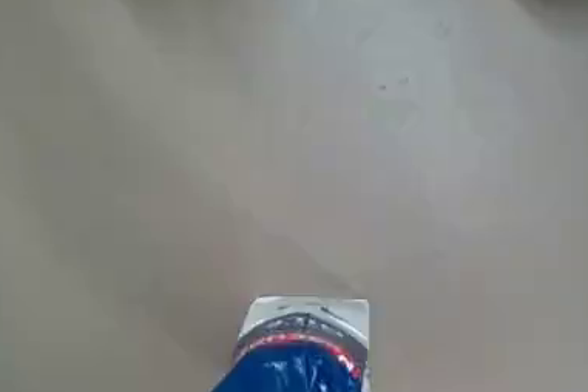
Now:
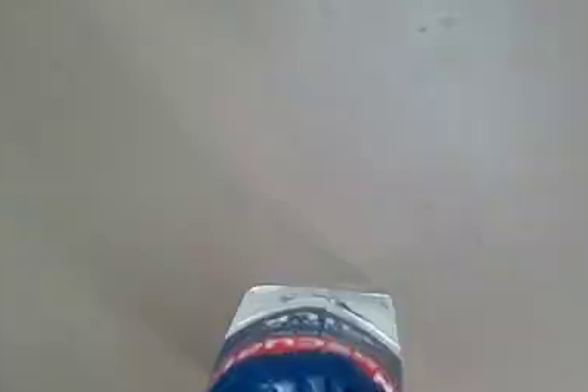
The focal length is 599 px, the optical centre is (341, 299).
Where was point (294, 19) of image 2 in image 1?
[280, 83]
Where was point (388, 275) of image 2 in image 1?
[366, 284]
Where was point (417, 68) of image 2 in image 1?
[381, 118]
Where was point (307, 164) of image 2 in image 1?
[297, 197]
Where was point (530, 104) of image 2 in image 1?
[473, 141]
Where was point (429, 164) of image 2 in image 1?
[395, 193]
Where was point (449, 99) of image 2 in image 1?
[408, 141]
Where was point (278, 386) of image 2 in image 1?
[275, 364]
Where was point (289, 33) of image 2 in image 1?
[277, 94]
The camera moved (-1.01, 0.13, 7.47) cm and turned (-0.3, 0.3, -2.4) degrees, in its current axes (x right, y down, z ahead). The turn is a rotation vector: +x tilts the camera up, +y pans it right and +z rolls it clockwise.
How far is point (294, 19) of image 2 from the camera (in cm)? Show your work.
Match in image 1: (280, 83)
Lens distortion: small
With the camera's turn undone = (280, 83) rotated by (0.3, -0.3, 2.4) degrees = (286, 77)
Disparity in y = 77 - 19 = 58 px
Pixels from centre = 77 - 299 = -222 px
Depth = (focal length * move down - pixels from centre * move ahead) / disparity = (599 * 0.13 - (-222) * 7.47) / 58 = (77.87 - (-1658.34)) / 58 = 1736.21 / 58 = 29.9 cm
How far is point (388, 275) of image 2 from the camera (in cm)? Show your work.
Match in image 1: (366, 284)
Lens distortion: small
With the camera's turn undone = (366, 284) rotated by (0.3, -0.3, 2.4) degrees = (364, 282)
Disparity in x = 364 - 388 = -24 px
Pixels from centre = 364 - 341 = 23 px
Depth = (focal length * move right - pixels from centre * move ahead) / disparity = (599 * (-1.01) - 23 * 7.47) / (-24) = (-604.99 - 171.81) / (-24) = -776.8 / (-24) = 32.4 cm
